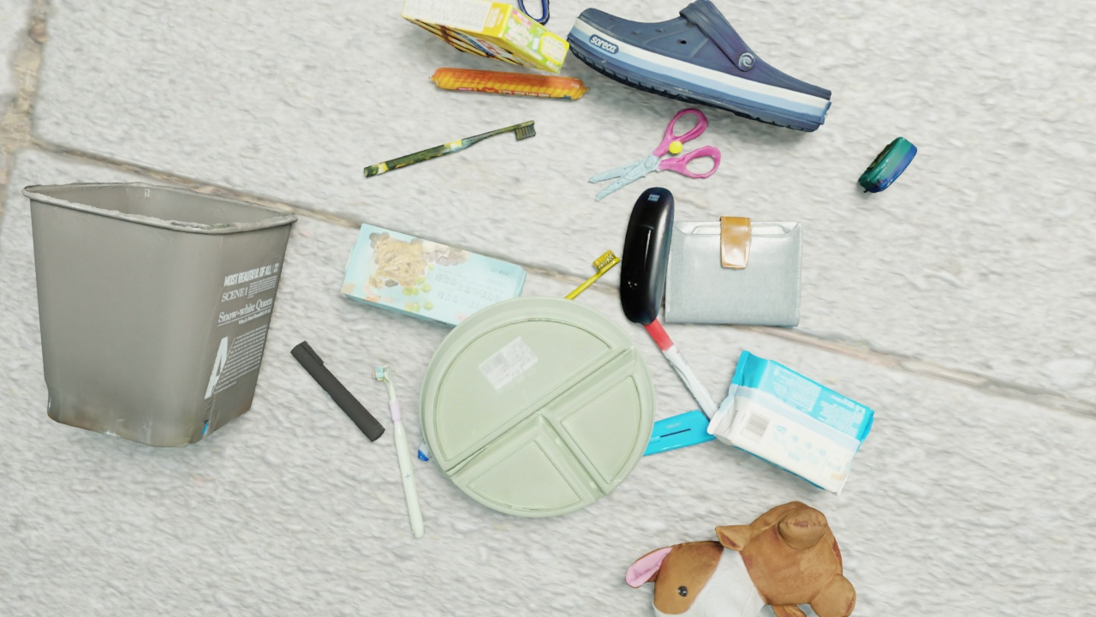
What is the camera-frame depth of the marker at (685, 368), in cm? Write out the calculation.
Edges: (650, 322), (714, 414)
Actual size parallel to the image plane ≈ 11.2 cm
Size in pixels = sqrt((714 - 650)^2 + (414 - 322)^2) = 112 px
Focal length ≈ 790 px
Distance = focal length * actual size / size in pixels = 790 * 11.2 / 112 = 79.0 cm
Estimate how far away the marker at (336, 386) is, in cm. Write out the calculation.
Edges: (296, 345), (379, 437)
Actual size parallel to the image plane ≈ 13.3 cm
Size in pixels = sqrt((379 - 296)^2 + (437 - 345)^2) = 124 px
Distance = focal length * actual size / size in pixels = 790 * 13.3 / 124 = 84.7 cm
